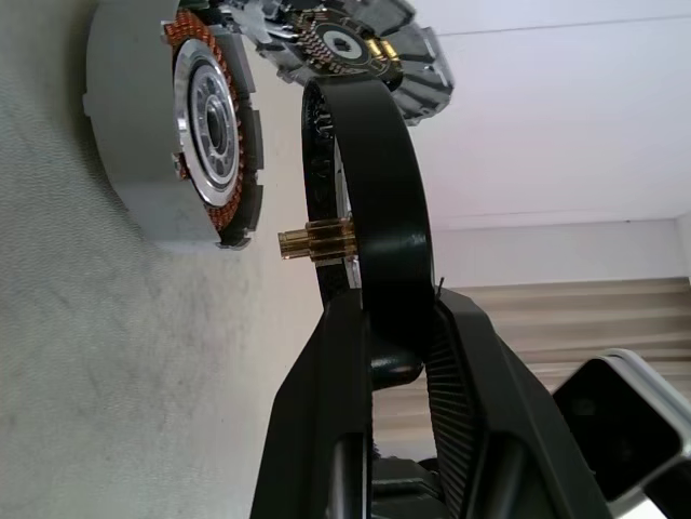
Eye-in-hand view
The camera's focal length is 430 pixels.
* **range to the copper-wound round motor housing located at <200, 109>:** 14.7 cm
* **proximity winner point <150, 106> vs point <279, 26>:** Point <150, 106>
* **foreground pick, point <326, 203> vs point <384, 263>:** Point <384, 263>
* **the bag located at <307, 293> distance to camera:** Can't see any bag
